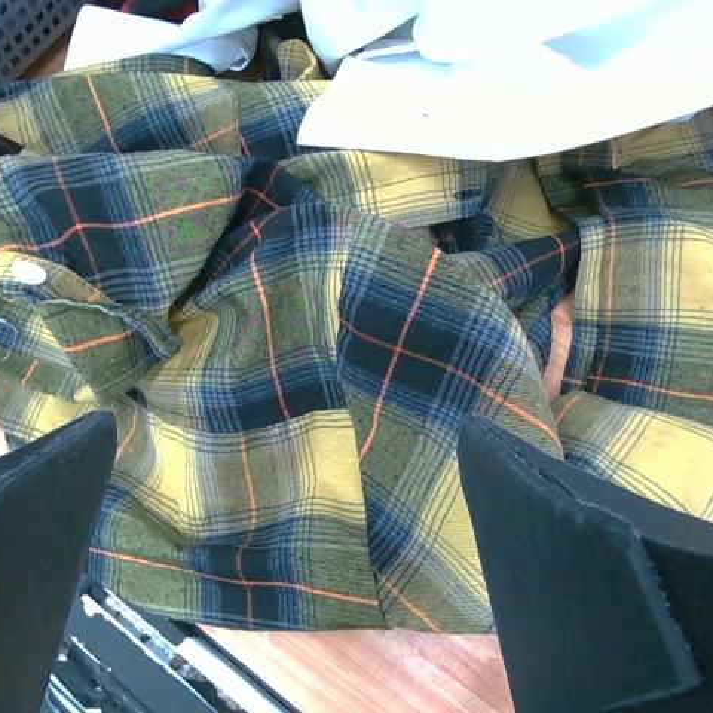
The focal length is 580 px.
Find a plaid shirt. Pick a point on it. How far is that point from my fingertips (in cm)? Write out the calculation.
Where the fingertips would meet: pixel (283, 428), depth ≈ 14.9 cm
Plaid shirt: pixel (116, 236), depth ≈ 24.7 cm
Forward = object depth − fingertip depth = 24.7 − 14.9 = 9.8 cm
Right of the fingertips ≈ -7.6 cm
Down from the fingertips ≈ -6.9 cm
Total distance = √(forward² + right² + down²) = √(9.8² + (-7.6)² + (-6.9)²) = 14.2 cm
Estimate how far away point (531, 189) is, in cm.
35.5
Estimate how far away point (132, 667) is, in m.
0.301
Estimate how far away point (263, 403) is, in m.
0.269
